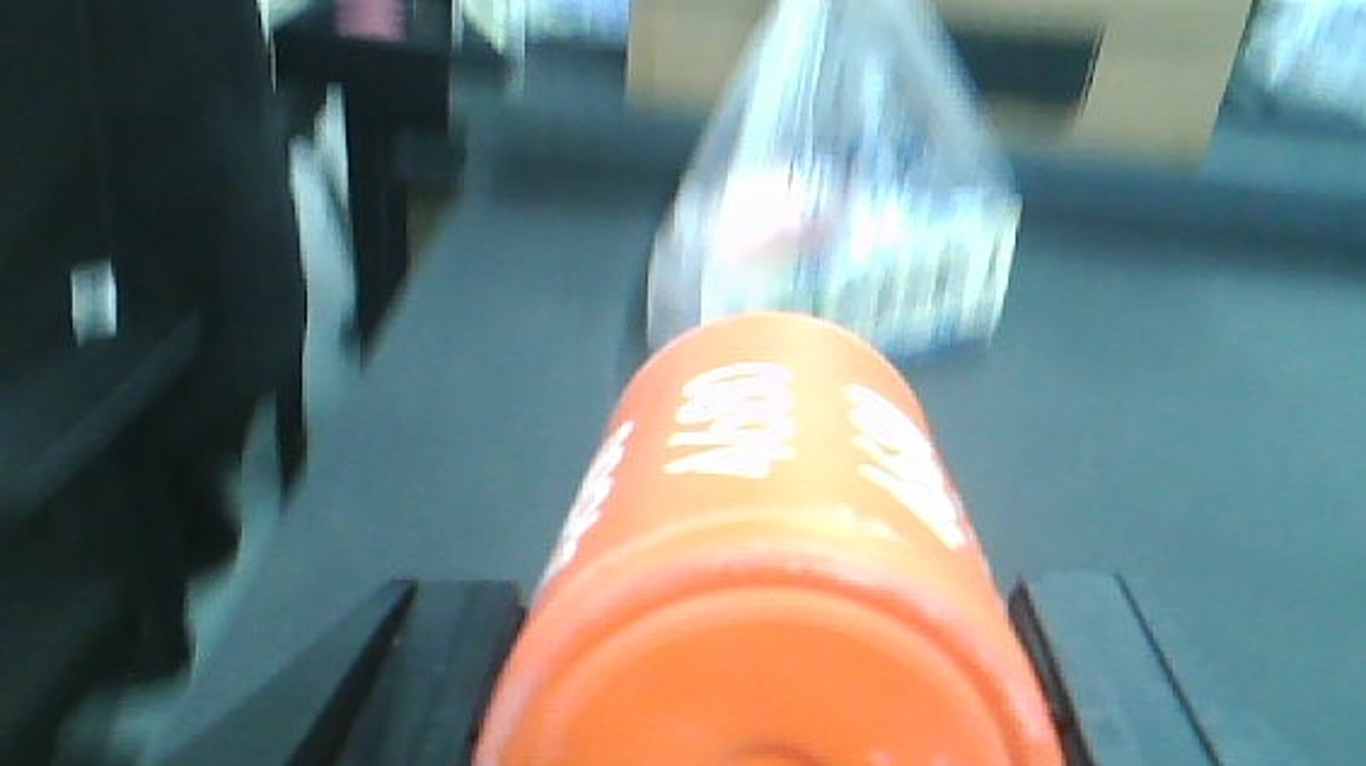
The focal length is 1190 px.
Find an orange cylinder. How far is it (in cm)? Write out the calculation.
Pixel: (770, 588)
Edges: (523, 629), (1014, 629)
Size in the image = 1014 − 523 = 491 px
Physical size ≈ 3.6 cm
Distance from the camera = focal length × physical size / size in the image = 1190 × 3.6 / 491 = 8.7 cm
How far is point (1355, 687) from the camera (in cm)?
56.9
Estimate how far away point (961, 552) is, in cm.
9.7
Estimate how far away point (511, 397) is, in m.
0.70
